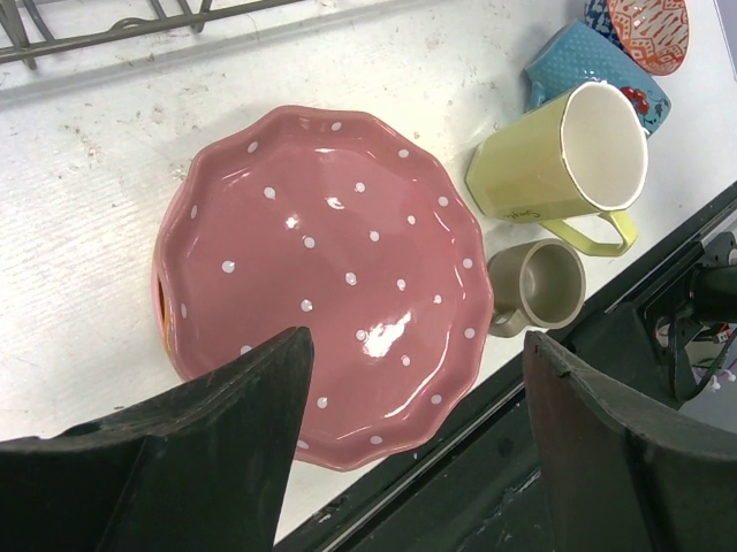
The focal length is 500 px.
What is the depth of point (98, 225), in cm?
26.2
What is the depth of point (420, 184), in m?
0.319
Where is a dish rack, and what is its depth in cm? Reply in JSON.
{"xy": [146, 23], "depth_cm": 27.3}
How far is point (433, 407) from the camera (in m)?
0.297
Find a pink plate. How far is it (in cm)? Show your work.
Location: (319, 236)
Opposite edges: (186, 179), (472, 384)
Size in pixels = sqrt((472 - 186)^2 + (384 - 179)^2) = 352 px
Real size: about 19.4 cm
Depth = focal length * real size / size in pixels = 500 * 19.4 / 352 = 27.6 cm
